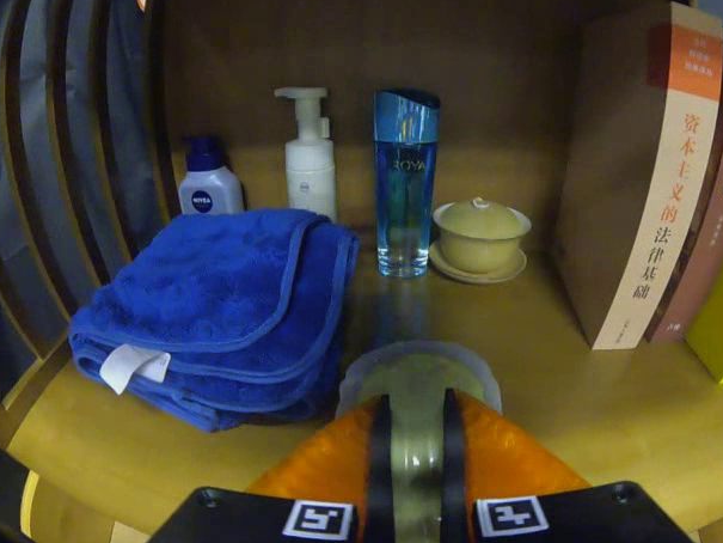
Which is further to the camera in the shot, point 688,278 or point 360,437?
point 688,278

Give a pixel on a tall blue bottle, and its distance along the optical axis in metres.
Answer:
(405,180), 0.307 metres

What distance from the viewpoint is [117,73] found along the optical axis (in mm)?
267

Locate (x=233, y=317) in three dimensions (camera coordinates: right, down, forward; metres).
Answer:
(-0.071, 0.030, 0.209)

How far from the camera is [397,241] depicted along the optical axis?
345 mm

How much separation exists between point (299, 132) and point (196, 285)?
0.622 ft

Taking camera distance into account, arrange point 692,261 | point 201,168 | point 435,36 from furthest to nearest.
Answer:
point 201,168 → point 435,36 → point 692,261

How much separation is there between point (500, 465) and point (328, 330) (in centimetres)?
14.3

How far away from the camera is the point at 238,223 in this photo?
27.4 centimetres

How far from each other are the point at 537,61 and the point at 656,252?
230mm

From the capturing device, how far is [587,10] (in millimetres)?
242

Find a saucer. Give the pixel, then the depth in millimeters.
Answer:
(481, 279), 327 millimeters

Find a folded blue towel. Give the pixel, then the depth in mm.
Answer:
(224, 311), 212 mm

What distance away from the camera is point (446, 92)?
1.039 ft

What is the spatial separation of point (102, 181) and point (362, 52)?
27.3 centimetres

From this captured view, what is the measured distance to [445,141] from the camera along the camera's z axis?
1.132ft

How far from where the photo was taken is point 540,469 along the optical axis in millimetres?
84

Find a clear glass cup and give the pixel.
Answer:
[420,370]

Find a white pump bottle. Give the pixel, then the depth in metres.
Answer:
(312,157), 0.333 metres

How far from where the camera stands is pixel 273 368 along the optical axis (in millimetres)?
197

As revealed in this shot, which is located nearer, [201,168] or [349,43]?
[349,43]

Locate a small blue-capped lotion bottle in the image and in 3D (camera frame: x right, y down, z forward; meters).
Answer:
(210,180), at (-0.149, -0.098, 0.353)

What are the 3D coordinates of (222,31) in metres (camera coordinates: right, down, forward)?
(-0.148, -0.263, 0.299)
